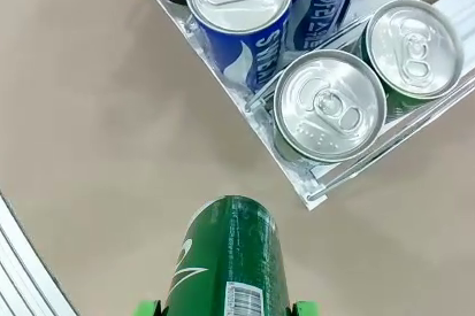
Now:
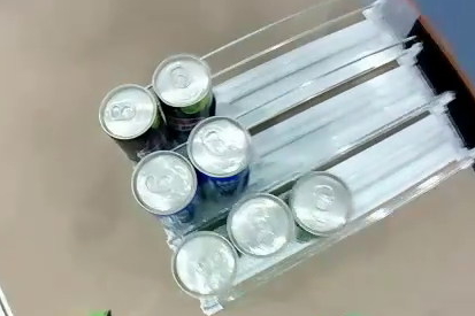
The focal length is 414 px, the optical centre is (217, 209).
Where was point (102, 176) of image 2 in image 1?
[134, 43]
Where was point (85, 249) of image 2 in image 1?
[123, 144]
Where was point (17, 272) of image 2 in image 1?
[37, 194]
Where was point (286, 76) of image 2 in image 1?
out of view
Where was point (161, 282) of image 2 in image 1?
[235, 171]
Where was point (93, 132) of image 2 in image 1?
out of view
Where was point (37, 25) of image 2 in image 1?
out of view
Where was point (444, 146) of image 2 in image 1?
out of view
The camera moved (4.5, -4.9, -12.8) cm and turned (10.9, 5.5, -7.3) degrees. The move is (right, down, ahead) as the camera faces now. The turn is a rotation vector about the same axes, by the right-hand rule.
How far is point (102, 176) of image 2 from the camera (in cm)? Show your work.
Match in image 1: (134, 43)
Lens distortion: too large to triangulate
Estimated depth ≈ 47.3 cm
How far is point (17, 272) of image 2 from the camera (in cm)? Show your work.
Match in image 1: (37, 194)
Lens distortion: too large to triangulate
Estimated depth ≈ 46.2 cm
